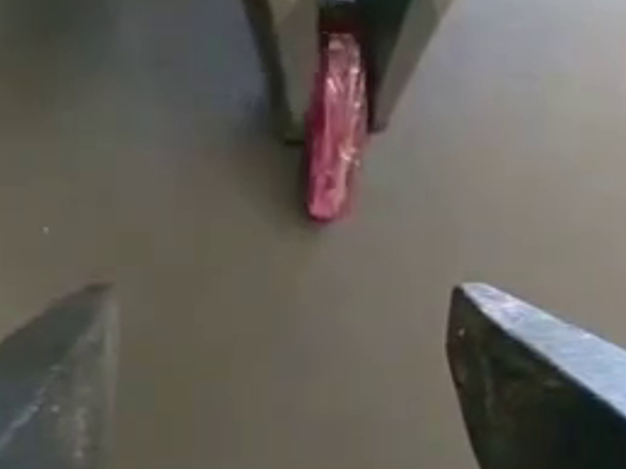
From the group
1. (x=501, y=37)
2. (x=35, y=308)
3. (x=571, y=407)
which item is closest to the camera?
(x=571, y=407)

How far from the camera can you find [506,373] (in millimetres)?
92

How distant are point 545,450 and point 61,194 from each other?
0.145 m

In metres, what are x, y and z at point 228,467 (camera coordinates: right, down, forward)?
(-0.021, 0.057, 0.195)

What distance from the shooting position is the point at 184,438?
0.634 ft

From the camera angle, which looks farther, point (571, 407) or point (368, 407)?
point (368, 407)

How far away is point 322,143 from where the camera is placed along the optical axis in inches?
8.02

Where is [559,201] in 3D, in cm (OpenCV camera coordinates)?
(7.3, -1.0, 24.4)

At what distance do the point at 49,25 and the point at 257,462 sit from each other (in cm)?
12.7

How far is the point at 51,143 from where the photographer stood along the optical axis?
0.197 m

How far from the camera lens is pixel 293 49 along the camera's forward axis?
0.186m

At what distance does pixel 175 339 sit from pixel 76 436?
0.372 feet

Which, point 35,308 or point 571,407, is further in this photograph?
point 35,308

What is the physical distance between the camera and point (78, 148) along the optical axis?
0.199 m

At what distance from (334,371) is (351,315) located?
0.016 metres

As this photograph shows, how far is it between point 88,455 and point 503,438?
0.048m

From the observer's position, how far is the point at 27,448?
0.229ft

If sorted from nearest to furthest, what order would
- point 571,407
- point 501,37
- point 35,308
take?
point 571,407 < point 35,308 < point 501,37

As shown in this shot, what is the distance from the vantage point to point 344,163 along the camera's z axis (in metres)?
0.207

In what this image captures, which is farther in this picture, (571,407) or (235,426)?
(235,426)

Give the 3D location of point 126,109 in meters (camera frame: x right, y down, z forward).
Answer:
(-0.050, -0.033, 0.206)

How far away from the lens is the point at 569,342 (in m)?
0.089

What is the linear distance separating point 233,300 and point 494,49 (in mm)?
116
